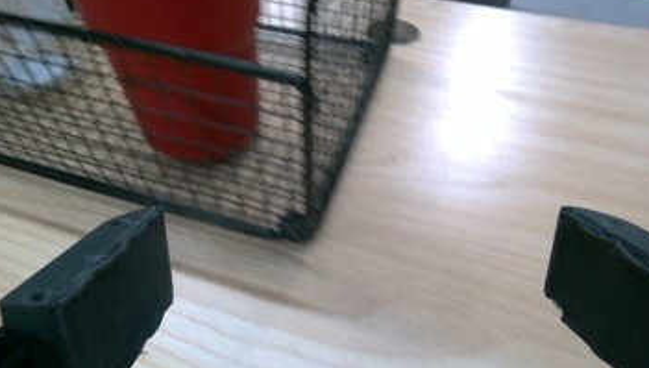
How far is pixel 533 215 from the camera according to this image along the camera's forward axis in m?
0.22

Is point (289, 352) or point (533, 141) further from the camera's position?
point (533, 141)

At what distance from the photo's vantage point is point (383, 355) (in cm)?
16.8

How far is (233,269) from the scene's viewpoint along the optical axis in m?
0.20

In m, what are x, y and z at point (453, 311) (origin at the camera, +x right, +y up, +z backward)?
(0.059, -0.059, -0.182)

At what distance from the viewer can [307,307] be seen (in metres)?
0.18

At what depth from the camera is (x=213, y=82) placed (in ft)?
0.65

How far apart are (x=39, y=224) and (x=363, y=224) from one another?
0.570 ft

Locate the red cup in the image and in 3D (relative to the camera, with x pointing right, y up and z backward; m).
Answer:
[185, 13], at (-0.056, 0.069, -0.164)

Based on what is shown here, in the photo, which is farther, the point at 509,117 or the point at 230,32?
the point at 509,117

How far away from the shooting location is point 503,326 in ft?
0.58

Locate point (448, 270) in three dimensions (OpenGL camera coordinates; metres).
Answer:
(0.061, -0.043, -0.197)

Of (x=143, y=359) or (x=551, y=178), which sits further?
(x=551, y=178)

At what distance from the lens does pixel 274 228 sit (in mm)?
211

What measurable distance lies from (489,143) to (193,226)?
190mm

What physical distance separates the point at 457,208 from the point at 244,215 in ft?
0.39

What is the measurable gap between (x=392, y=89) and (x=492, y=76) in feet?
0.27

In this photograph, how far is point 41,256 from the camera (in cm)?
20.0
